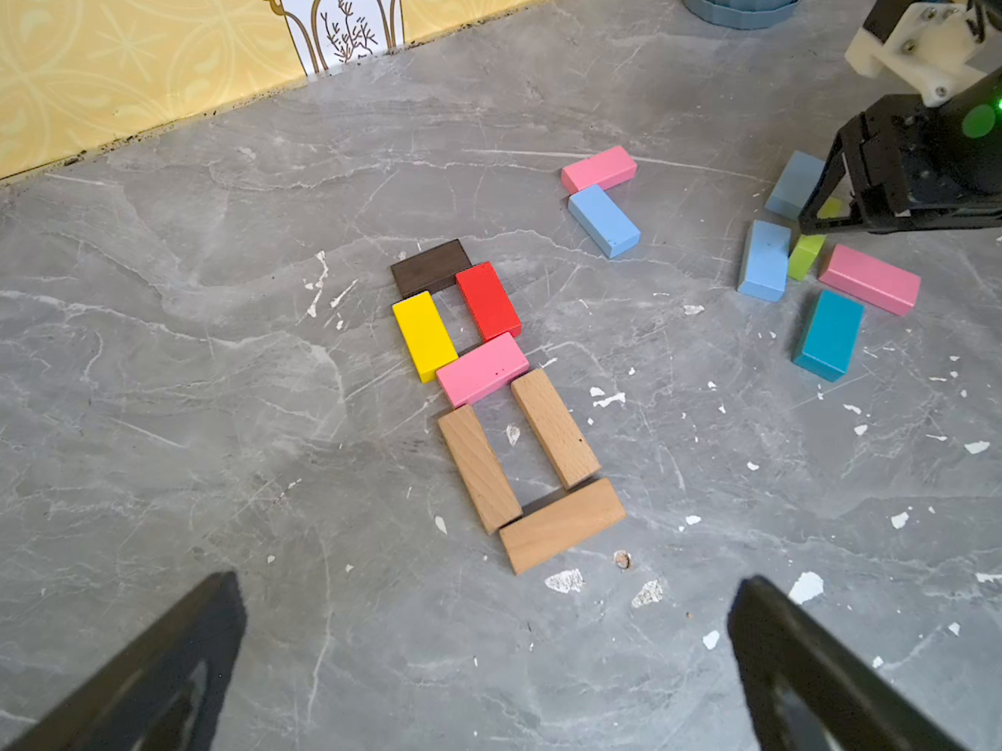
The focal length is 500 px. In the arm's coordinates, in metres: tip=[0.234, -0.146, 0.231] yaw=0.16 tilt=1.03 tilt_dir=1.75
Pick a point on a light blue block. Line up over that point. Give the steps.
Light blue block: pixel (600, 215)
Where the gripper would land: (489, 636)
Gap right in the image ≈ 0.095 m
Gap up in the image ≈ 0.277 m
Image right, in the arm's axes = (cos(yaw), sin(yaw)) = (cos(0.16), sin(0.16)) = (0.987, 0.159)
Image up, in the arm's axes = (-sin(yaw), cos(yaw)) = (-0.159, 0.987)
Move = gap right · image right + gap up · image up = 0.095 · (0.987, 0.159) + 0.277 · (-0.159, 0.987) = (0.050, 0.289) m
New position = tip + move = (0.234, -0.146) + (0.050, 0.289) = (0.284, 0.143) m
Length of the move = √(0.050² + 0.289²) = 0.293 m
Lined up before the move (within 0.02 m)? 0.293 ≥ 0.02, so no
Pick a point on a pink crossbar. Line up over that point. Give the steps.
Pink crossbar: pixel (864, 278)
Where the gripper would land: (489, 636)
Gap right in the image ≈ 0.279 m
Gap up in the image ≈ 0.211 m
Image right, in the arm's axes = (cos(yaw), sin(yaw)) = (cos(0.16), sin(0.16)) = (0.987, 0.159)
Image up, in the arm's axes = (-sin(yaw), cos(yaw)) = (-0.159, 0.987)
Move = gap right · image right + gap up · image up = 0.279 · (0.987, 0.159) + 0.211 · (-0.159, 0.987) = (0.242, 0.253) m
New position = tip + move = (0.234, -0.146) + (0.242, 0.253) = (0.476, 0.107) m
Length of the move = √(0.242² + 0.253²) = 0.350 m
Lined up before the move (within 0.02 m)? 0.350 ≥ 0.02, so no
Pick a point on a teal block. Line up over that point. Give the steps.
Teal block: pixel (829, 337)
Where the gripper would land: (489, 636)
Gap right in the image ≈ 0.239 m
Gap up in the image ≈ 0.166 m
Image right, in the arm's axes = (cos(yaw), sin(yaw)) = (cos(0.16), sin(0.16)) = (0.987, 0.159)
Image up, in the arm's axes = (-sin(yaw), cos(yaw)) = (-0.159, 0.987)
Move = gap right · image right + gap up · image up = 0.239 · (0.987, 0.159) + 0.166 · (-0.159, 0.987) = (0.209, 0.202) m
New position = tip + move = (0.234, -0.146) + (0.209, 0.202) = (0.443, 0.056) m
Length of the move = √(0.209² + 0.202²) = 0.291 m
Lined up before the move (within 0.02 m)? 0.291 ≥ 0.02, so no
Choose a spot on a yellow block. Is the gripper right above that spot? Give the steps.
Yellow block: pixel (424, 334)
Where the gripper would land: (489, 636)
Gap right in the image ≈ -0.044 m
Gap up in the image ≈ 0.177 m
Image right, in the arm's axes = (cos(yaw), sin(yaw)) = (cos(0.16), sin(0.16)) = (0.987, 0.159)
Image up, in the arm's axes = (-sin(yaw), cos(yaw)) = (-0.159, 0.987)
Move = gap right · image right + gap up · image up = -0.044 · (0.987, 0.159) + 0.177 · (-0.159, 0.987) = (-0.072, 0.168) m
New position = tip + move = (0.234, -0.146) + (-0.072, 0.168) = (0.162, 0.022) m
Length of the move = √((-0.072)² + 0.168²) = 0.183 m
Lined up (within 0.02 m)? 0.183 ≥ 0.02, so no
